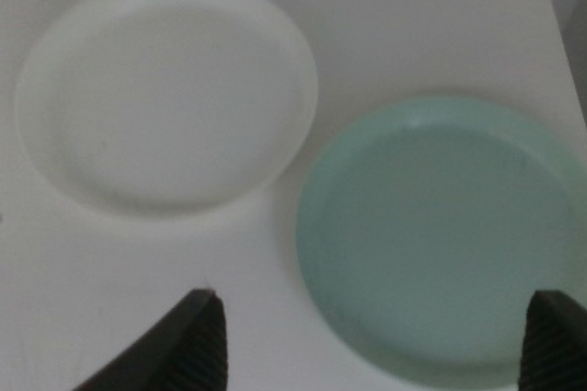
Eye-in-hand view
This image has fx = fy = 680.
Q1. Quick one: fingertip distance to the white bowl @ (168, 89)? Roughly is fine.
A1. 0.37 metres.

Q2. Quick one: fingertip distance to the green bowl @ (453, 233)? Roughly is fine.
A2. 0.31 metres.

